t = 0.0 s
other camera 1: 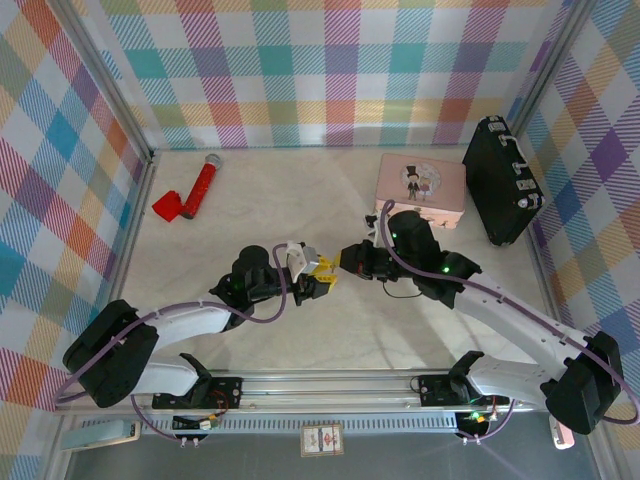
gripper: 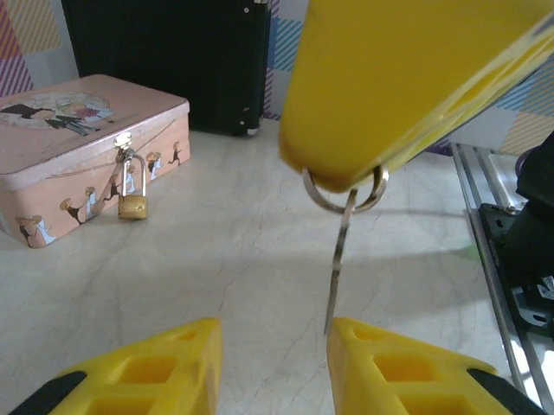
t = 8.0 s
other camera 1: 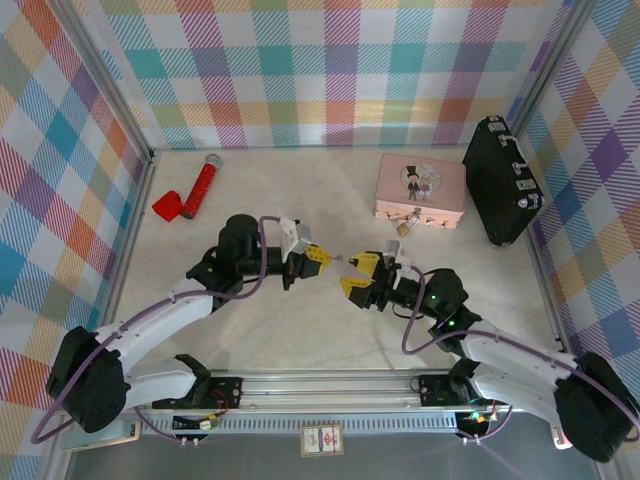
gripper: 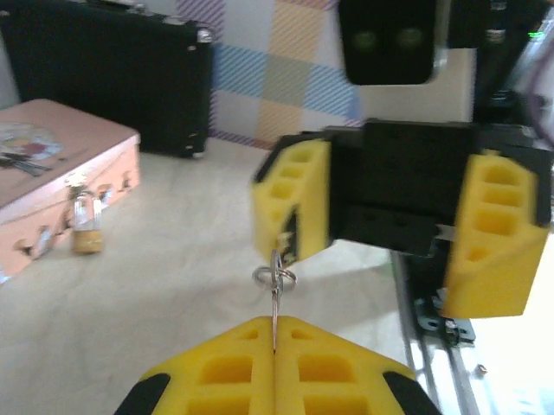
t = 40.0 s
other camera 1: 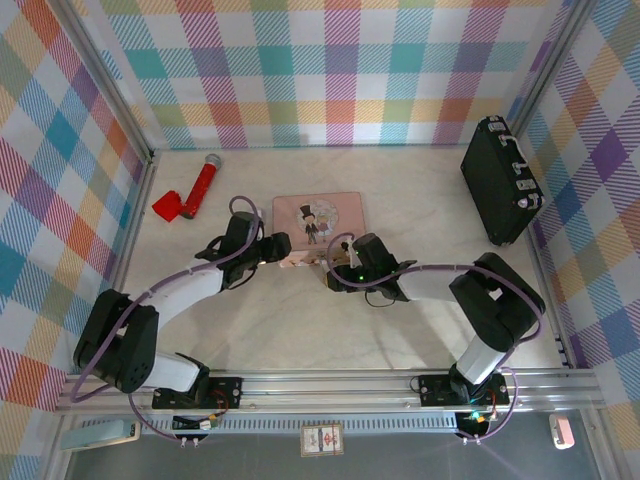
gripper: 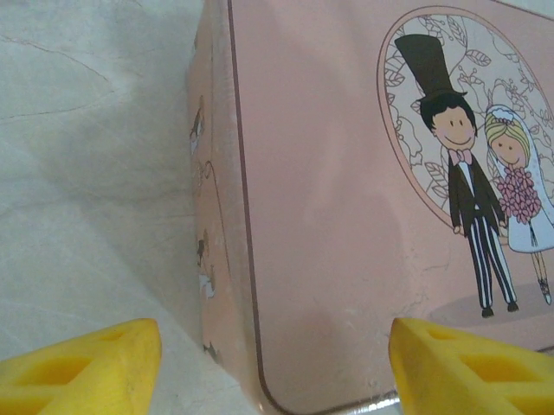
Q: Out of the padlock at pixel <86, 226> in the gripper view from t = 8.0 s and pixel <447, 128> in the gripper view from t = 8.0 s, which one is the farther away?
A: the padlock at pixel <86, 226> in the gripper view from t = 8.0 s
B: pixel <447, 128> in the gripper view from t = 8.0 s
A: A
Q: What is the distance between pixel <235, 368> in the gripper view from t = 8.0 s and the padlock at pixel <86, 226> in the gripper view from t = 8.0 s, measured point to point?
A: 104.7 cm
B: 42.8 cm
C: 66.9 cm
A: B
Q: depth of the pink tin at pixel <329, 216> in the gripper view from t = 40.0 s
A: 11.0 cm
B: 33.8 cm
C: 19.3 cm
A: A
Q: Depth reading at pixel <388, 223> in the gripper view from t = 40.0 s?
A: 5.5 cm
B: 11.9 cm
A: B
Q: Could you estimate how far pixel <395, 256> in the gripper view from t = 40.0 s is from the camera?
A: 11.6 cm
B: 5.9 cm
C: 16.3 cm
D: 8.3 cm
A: A
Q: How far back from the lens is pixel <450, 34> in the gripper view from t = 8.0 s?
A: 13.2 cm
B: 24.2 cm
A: A
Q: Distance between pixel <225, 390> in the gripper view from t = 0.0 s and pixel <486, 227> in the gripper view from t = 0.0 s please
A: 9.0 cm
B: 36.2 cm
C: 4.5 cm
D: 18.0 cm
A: B
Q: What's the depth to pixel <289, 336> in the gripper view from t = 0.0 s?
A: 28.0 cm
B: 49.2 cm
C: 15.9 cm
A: A
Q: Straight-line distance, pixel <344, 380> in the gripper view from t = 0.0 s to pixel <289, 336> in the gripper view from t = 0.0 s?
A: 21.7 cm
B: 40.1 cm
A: A
